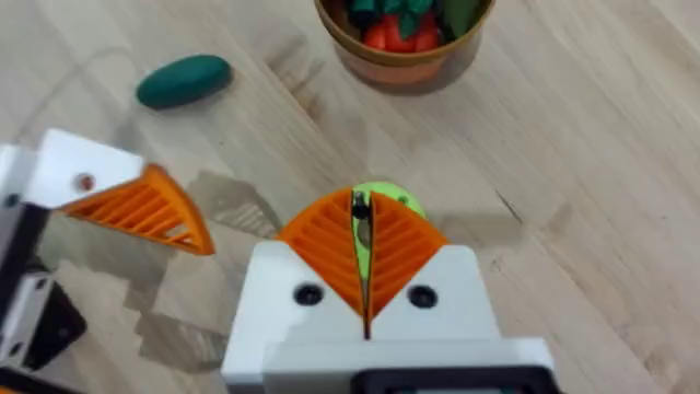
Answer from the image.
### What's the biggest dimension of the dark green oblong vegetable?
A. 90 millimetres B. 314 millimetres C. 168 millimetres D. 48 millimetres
A.

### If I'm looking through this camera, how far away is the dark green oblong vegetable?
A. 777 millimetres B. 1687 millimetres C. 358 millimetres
C.

